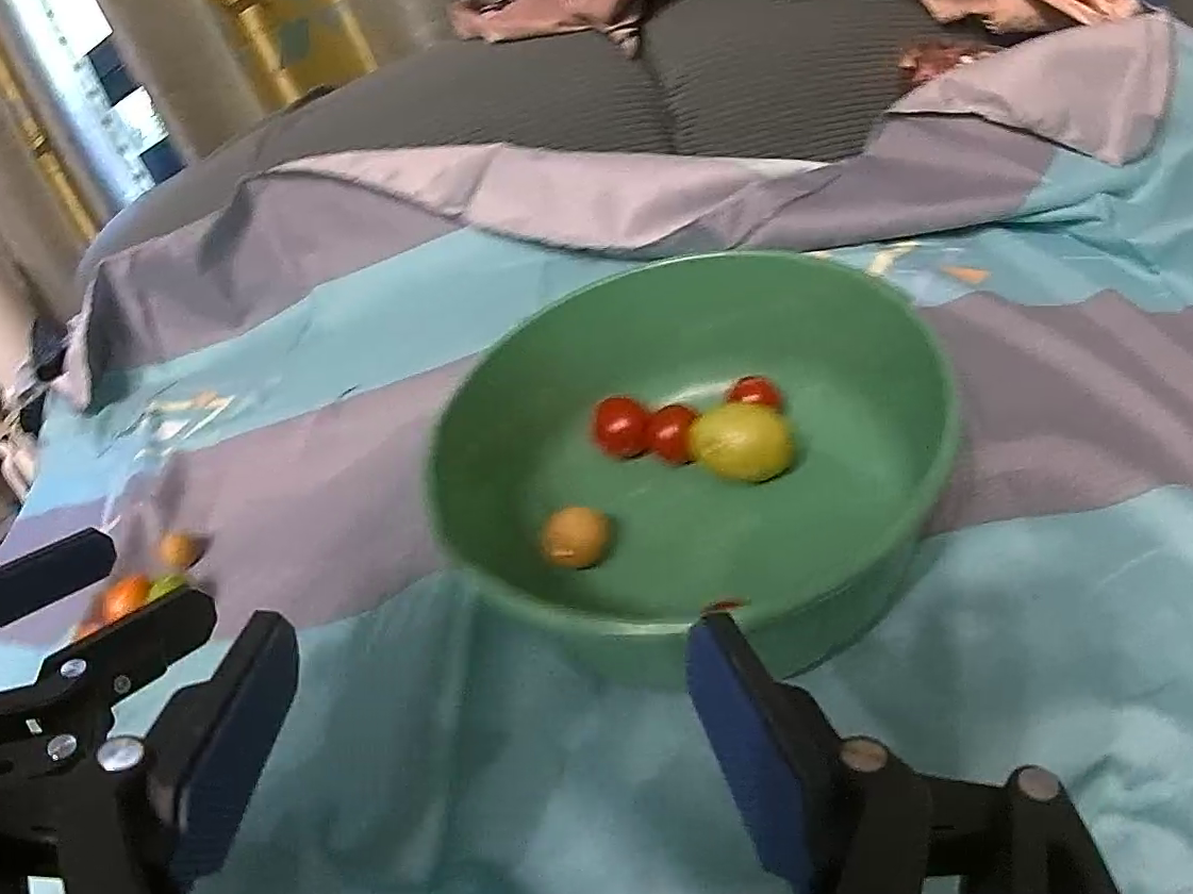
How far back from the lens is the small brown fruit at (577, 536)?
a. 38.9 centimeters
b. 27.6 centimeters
b
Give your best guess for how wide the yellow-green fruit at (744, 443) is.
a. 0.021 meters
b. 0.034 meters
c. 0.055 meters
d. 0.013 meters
b
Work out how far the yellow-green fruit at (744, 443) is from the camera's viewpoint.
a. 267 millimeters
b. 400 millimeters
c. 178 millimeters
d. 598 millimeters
a
